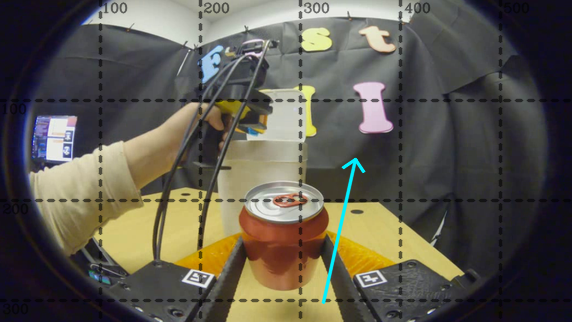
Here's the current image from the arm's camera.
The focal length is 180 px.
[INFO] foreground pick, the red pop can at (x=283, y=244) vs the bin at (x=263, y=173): the red pop can
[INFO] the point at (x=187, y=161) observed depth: 206 millimetres
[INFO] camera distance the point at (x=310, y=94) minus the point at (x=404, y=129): 150 millimetres
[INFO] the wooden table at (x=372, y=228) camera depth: 477 millimetres
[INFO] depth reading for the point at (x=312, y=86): 827 millimetres
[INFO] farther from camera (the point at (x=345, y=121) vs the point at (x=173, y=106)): the point at (x=173, y=106)
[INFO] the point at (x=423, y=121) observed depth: 641 millimetres
